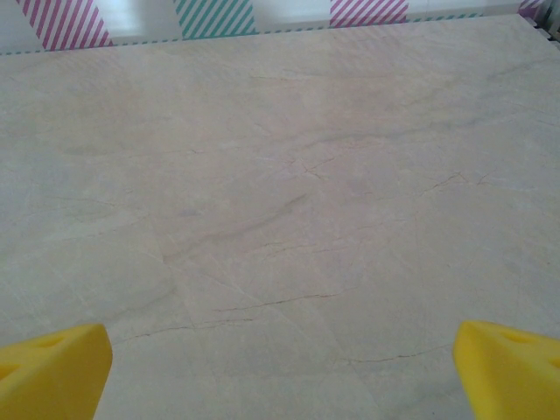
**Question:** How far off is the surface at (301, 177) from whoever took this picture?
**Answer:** 23.1 cm or so.

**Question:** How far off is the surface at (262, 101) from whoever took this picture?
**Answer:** 29.2 cm or so.

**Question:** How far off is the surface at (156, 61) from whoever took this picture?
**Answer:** 35.5 cm or so.

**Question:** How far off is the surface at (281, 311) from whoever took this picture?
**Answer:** 17.2 cm or so.

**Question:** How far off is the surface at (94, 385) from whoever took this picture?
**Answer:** 8.6 cm or so.

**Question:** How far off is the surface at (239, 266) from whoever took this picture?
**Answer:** 19.0 cm or so.

